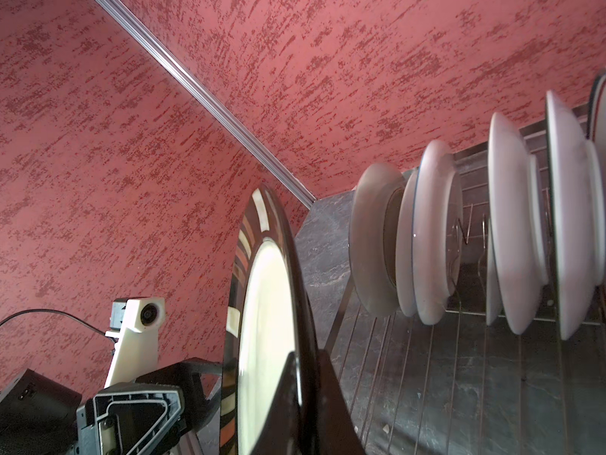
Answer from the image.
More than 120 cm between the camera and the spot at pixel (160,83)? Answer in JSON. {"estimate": false}
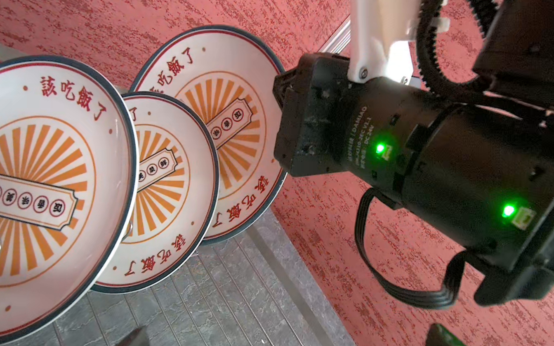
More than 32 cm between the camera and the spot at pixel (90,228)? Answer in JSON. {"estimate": false}
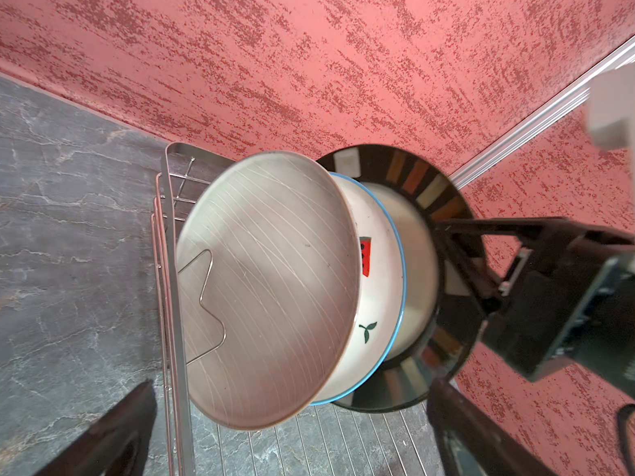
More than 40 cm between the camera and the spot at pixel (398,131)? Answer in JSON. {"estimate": true}
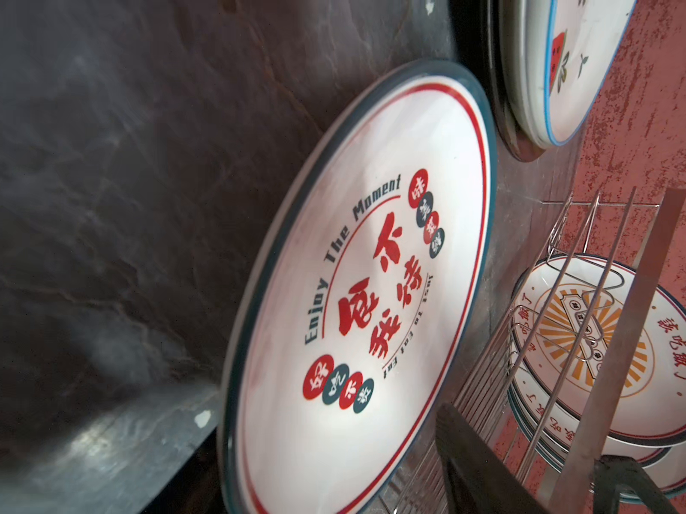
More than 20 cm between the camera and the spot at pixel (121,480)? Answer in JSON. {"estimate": false}
